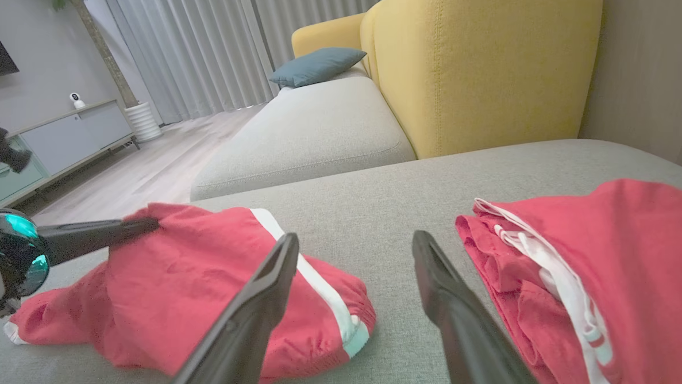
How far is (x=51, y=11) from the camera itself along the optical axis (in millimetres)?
2601

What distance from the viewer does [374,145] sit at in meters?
0.66

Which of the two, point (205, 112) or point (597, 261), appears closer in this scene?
point (597, 261)

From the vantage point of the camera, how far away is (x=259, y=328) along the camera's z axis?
73mm

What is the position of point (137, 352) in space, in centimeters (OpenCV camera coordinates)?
(-14.6, 11.4, 19.3)

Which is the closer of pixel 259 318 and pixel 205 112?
pixel 259 318

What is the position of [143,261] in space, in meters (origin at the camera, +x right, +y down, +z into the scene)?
(-0.165, 0.058, 0.236)

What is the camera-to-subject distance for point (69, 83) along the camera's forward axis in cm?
266.5

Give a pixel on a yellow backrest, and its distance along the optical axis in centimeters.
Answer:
(483,64), 49.1 centimeters

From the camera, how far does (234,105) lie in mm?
3802

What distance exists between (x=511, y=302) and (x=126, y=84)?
12.833 ft

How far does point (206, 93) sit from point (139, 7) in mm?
1085

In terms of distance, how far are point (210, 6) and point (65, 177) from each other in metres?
2.30

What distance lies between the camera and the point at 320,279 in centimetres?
19.1

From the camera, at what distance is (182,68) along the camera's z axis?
3.63 m

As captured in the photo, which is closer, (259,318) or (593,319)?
(259,318)

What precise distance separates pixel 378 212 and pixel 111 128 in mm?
3218

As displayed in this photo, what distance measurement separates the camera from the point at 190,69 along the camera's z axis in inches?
142.87
